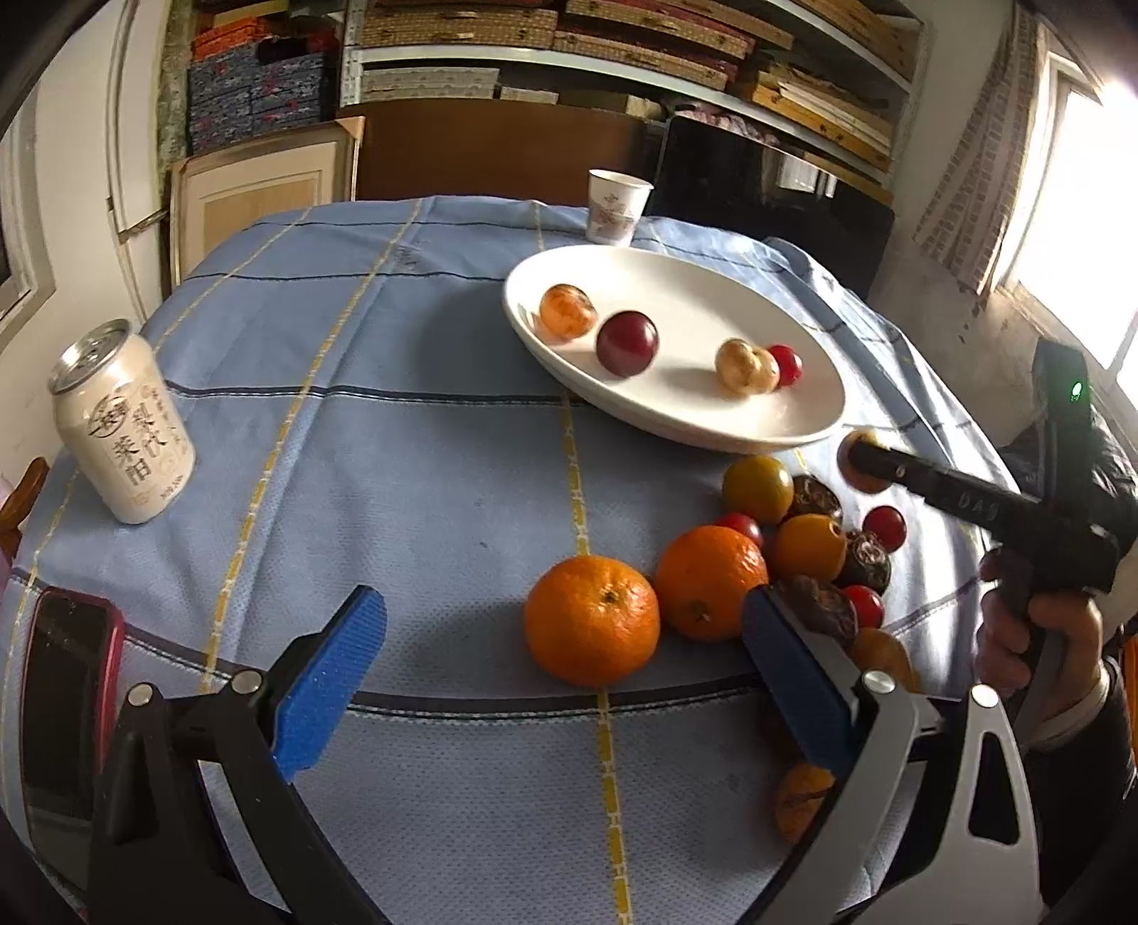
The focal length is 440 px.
Query: Determine the physical width of the orange.
Result: Just about 47 millimeters.
